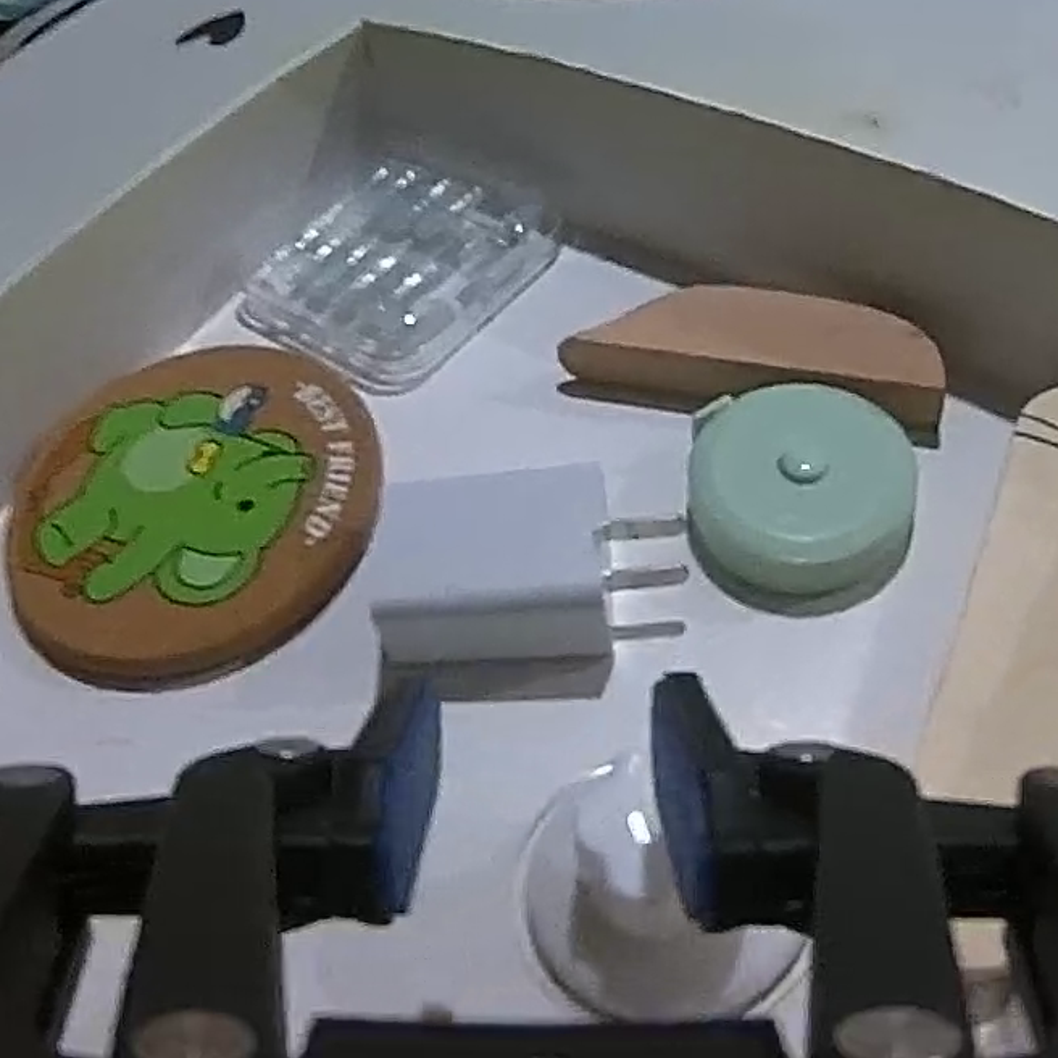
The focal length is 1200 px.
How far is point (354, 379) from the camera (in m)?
0.296
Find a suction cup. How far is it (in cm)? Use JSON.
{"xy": [639, 913], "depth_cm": 17.7}
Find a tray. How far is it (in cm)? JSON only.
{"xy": [821, 163], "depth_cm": 26.5}
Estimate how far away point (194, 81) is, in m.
0.421
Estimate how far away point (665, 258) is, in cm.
30.7
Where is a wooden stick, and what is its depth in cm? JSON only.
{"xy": [1055, 591], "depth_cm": 21.4}
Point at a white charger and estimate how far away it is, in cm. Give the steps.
Position in the image: (507, 591)
Edges: (519, 471), (529, 661)
Size in the image = √((529 - 519)² + (661 - 471)²) = 190 px
Physical size ≈ 3.8 cm
Depth = focal length × physical size / size in the image = 1200 × 3.8 / 190 = 24.0 cm
